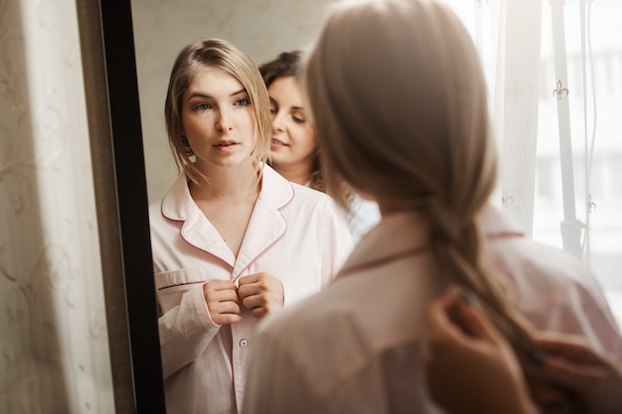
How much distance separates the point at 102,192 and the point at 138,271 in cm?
22

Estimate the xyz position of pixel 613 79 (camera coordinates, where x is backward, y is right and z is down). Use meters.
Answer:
(-1.21, 0.62, -0.26)

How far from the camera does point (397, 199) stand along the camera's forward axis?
0.64 meters

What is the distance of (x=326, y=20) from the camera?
700mm

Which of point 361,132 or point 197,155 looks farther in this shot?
point 197,155

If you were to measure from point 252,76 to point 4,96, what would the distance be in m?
0.61

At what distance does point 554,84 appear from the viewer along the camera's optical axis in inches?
48.5

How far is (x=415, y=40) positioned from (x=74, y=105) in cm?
96

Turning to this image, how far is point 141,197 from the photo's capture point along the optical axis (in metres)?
1.26

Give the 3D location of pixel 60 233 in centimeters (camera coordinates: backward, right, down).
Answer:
(-138, -59, 6)

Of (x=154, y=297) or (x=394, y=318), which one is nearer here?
(x=394, y=318)

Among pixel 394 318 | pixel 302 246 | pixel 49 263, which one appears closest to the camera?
pixel 394 318

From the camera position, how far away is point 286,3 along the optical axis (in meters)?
1.18

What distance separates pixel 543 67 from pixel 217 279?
0.80m

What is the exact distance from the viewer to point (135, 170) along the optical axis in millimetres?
1256

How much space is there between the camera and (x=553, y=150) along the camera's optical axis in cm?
124

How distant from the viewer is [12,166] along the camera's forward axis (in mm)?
1361

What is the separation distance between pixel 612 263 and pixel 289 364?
2.94 feet

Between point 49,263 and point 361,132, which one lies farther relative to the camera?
point 49,263

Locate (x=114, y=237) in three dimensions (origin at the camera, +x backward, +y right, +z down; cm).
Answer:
(-136, -45, 7)

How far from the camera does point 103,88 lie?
1.34m

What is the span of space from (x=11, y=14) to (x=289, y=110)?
0.71m

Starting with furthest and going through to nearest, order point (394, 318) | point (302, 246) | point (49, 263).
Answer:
point (49, 263) > point (302, 246) > point (394, 318)
